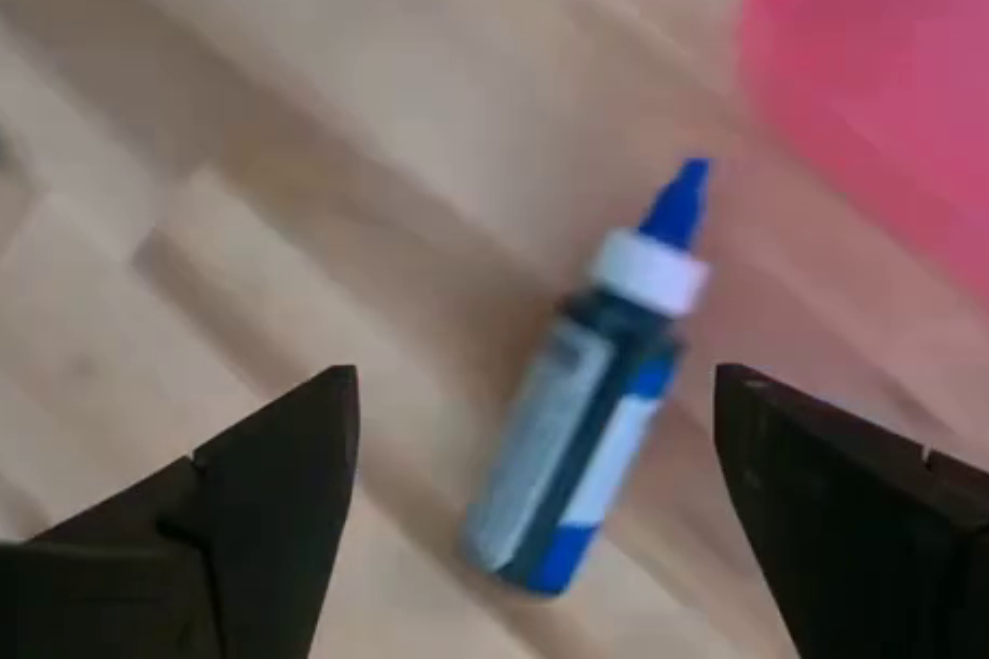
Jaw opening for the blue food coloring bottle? Around 3.4 centimetres.
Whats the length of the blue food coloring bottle Around 12.1 centimetres.
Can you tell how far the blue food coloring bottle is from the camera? Around 17.5 centimetres.
